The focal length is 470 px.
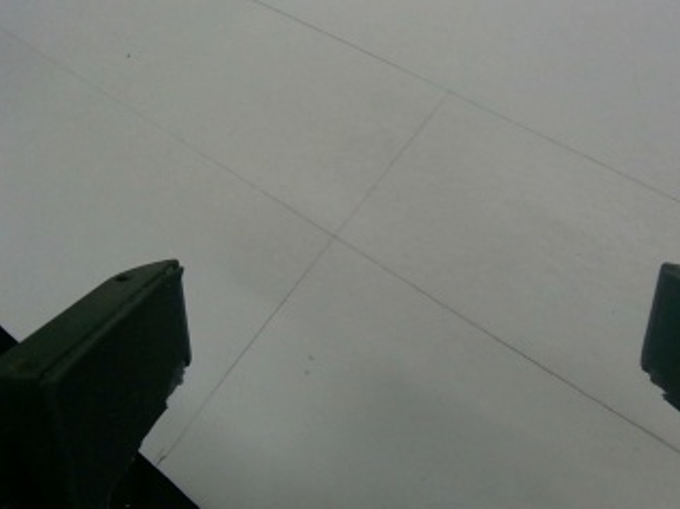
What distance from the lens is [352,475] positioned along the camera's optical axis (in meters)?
0.163

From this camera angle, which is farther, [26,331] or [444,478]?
[26,331]

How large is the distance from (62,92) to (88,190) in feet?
0.217

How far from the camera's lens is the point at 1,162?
0.236 metres

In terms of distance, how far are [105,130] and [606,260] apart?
0.239m

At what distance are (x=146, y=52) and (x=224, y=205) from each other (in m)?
0.110

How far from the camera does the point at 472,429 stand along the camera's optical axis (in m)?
0.163

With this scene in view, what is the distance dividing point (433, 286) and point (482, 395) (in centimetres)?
4.5

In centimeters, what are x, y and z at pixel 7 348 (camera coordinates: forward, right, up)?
(19.7, -13.5, -3.8)

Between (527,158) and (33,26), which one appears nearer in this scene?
(527,158)

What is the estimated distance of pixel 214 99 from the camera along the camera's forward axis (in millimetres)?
236

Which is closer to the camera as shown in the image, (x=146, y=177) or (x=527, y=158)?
(x=527, y=158)

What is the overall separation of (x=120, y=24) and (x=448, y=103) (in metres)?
0.189

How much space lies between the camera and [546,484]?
15.4 centimetres

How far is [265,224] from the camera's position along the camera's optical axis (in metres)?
0.205

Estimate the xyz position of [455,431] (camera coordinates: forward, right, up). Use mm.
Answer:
(164, 41, -64)

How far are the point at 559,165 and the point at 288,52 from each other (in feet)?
0.481

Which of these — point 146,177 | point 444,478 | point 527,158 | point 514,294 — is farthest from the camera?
point 146,177

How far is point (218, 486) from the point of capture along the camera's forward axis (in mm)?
168

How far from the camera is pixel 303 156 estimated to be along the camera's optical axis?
216 mm

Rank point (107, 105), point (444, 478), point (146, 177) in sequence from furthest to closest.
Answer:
1. point (107, 105)
2. point (146, 177)
3. point (444, 478)

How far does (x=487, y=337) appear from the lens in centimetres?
17.5

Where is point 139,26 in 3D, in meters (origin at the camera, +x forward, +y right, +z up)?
(0.263, -0.110, 0.127)
